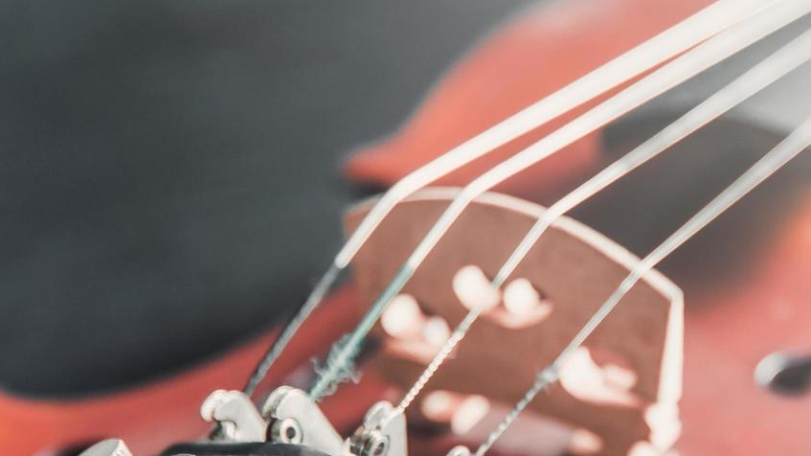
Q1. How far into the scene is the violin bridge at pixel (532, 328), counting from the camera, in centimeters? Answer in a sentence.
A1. Relative to the camera, the violin bridge at pixel (532, 328) sits at a depth of 18.6 centimeters.

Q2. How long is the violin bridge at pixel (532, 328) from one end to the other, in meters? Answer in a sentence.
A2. The physical length of the violin bridge at pixel (532, 328) comes to roughly 0.043 meters.

